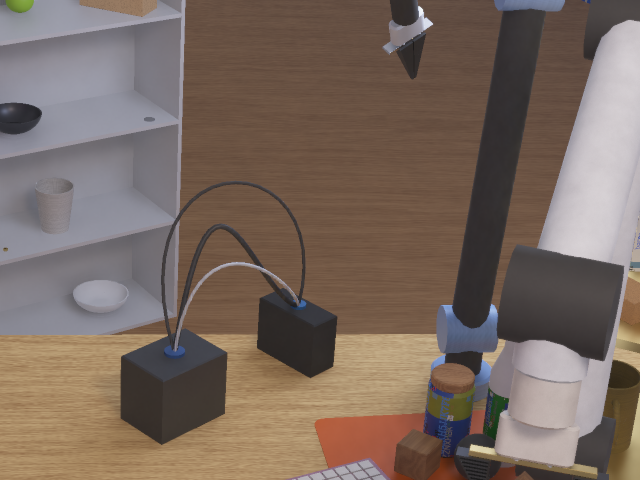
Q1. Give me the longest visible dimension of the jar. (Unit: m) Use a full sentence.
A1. The actual length of the jar is close to 0.13 metres.

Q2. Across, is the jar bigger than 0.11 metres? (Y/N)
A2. N

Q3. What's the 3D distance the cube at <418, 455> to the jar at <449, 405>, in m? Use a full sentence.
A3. Going straight from the cube at <418, 455> to the jar at <449, 405> covers 0.08 metres.

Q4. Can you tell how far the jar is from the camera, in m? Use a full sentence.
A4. In camera coordinates, the jar has a depth of 2.17 metres.

